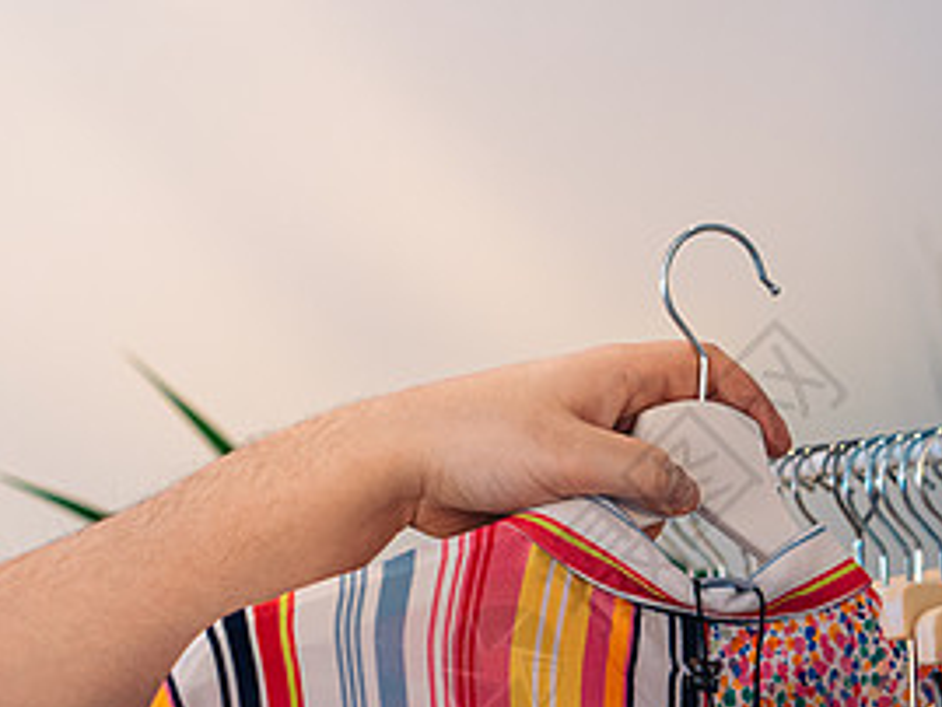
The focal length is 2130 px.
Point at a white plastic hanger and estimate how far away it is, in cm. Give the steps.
Location: (719, 439)
Opposite edges: (681, 236), (758, 561)
Span in pixels = sqrt((758 - 681)**2 + (561 - 236)**2) = 334 px
Physical span ~ 12.0 cm
Distance = focal length * physical span / span in pixels = 2130 * 12.0 / 334 = 76.5 cm
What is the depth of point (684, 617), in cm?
74.4
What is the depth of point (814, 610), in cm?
76.6
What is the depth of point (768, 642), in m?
0.759
